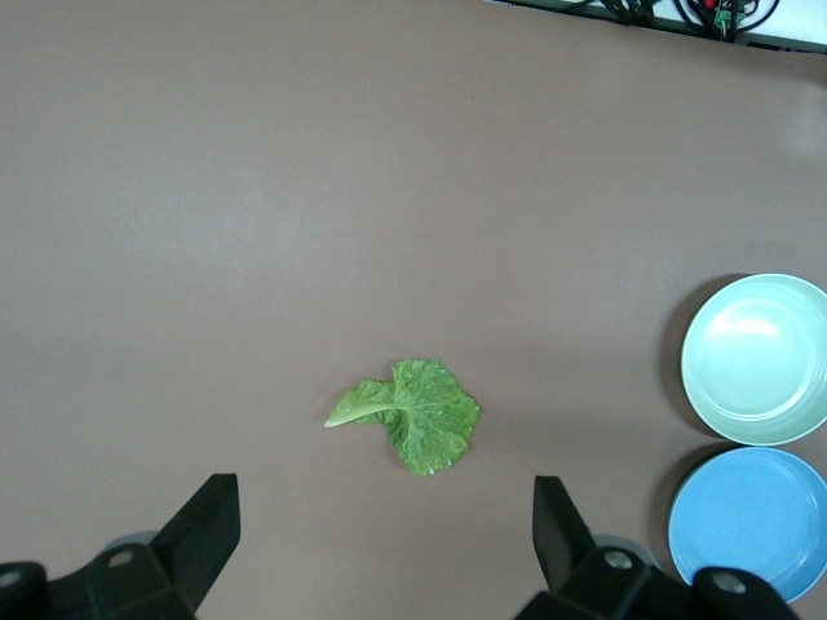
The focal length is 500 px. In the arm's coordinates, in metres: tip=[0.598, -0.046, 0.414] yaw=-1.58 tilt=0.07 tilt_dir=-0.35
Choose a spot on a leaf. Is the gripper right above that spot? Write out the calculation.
Leaf: at (429, 419)
Going straight down, the gripper lands at: (401, 362)
Gap right in the picture ≈ 0.032 m
Gap up in the picture ≈ -0.064 m
Picture right, in the arm's axes = (cos(yaw), sin(yaw)) = (cos(-1.58), sin(-1.58)) = (-0.009, -1.000)
Picture up, in the arm's axes = (-sin(yaw), cos(yaw)) = (1.000, -0.009)
Move = gap right × picture right + gap up × picture up = 0.032 × (-0.009, -1.000) + (-0.064) × (1.000, -0.009) = (-0.064, -0.031) m
Goal = tip + move = (0.598, -0.046) + (-0.064, -0.031) = (0.534, -0.077) m
Distance to move = √((-0.064)² + (-0.031)²) = 0.071 m
Lined up (within 0.02 m)? 0.071 ≥ 0.02, so no
